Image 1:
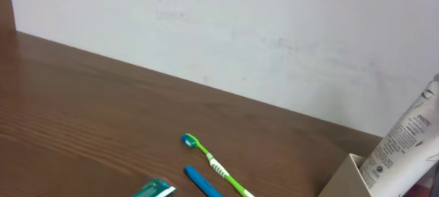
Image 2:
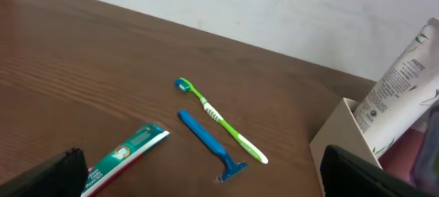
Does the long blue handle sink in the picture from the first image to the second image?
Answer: no
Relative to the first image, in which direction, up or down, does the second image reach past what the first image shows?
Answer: down
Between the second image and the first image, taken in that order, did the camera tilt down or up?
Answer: up
